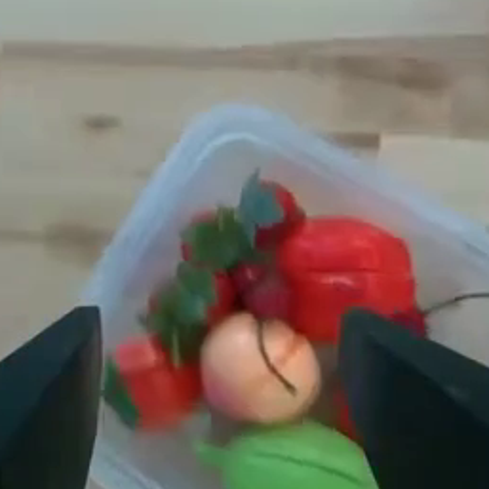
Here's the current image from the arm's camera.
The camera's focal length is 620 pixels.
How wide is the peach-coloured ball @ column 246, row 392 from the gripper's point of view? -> 5.2 cm
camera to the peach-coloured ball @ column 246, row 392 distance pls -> 27.1 cm
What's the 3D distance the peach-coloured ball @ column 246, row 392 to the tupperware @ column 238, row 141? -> 13.7 cm
